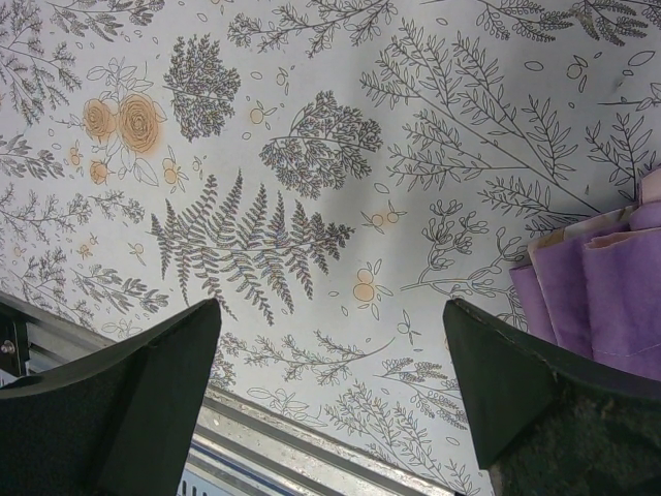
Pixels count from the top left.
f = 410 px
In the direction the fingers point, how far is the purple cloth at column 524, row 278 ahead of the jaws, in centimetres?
3.2
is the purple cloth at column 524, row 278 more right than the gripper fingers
yes
